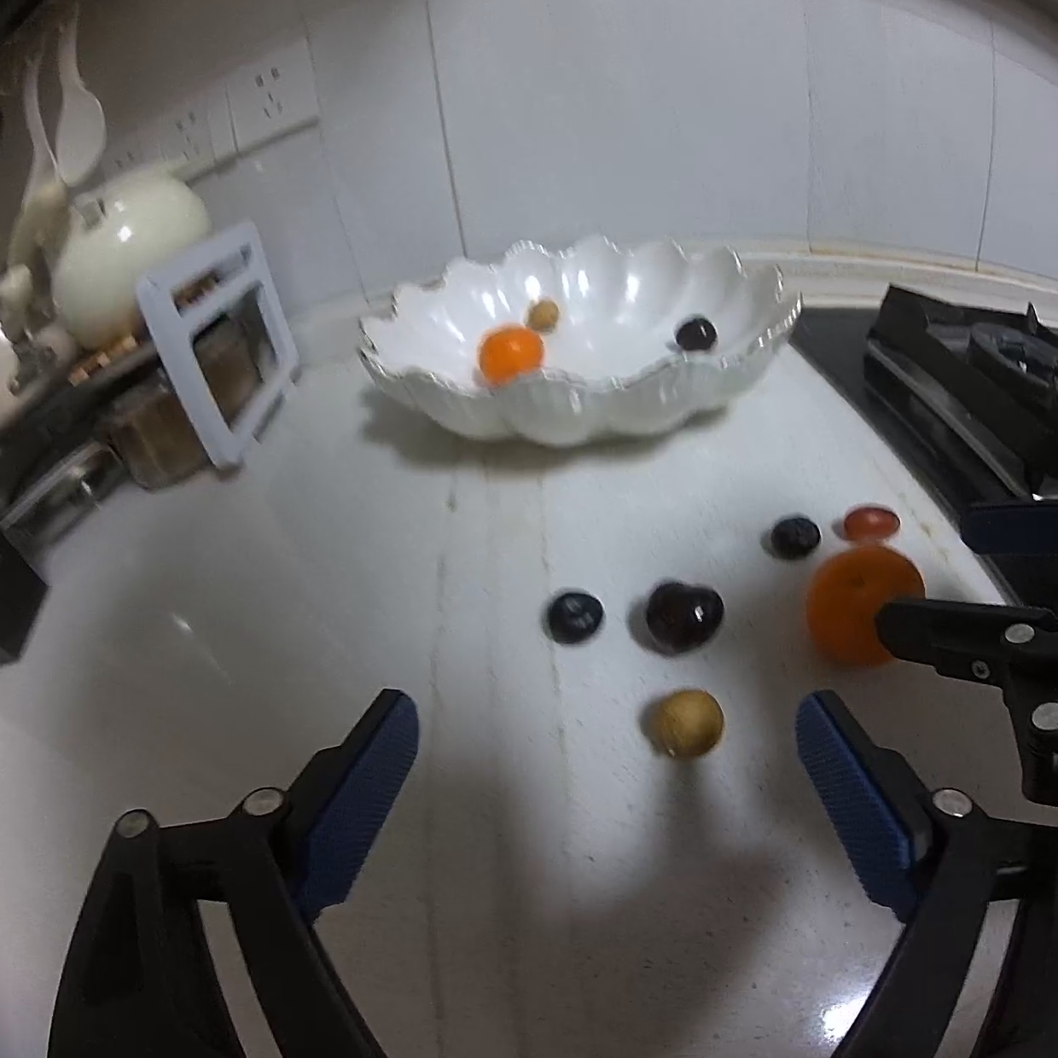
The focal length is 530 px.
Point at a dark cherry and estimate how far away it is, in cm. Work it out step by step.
Location: (682, 615)
Edge pixels: (642, 612), (719, 626)
Size in the image = √((719 - 642)² + (626 - 612)²) = 78 px
True size ≈ 2.8 cm
Distance from the camera = focal length × true size / size in the image = 530 × 2.8 / 78 = 19.0 cm
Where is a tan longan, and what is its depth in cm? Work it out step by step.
Location: (688, 721)
Edge pixels: (653, 724), (723, 724)
Size in the image = 723 - 653 = 70 px
True size ≈ 2.2 cm
Distance from the camera = focal length × true size / size in the image = 530 × 2.2 / 70 = 16.7 cm
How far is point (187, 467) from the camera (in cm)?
32.1
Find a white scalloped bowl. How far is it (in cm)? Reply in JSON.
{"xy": [723, 381], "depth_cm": 24.8}
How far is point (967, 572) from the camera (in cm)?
20.8
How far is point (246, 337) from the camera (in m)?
0.350
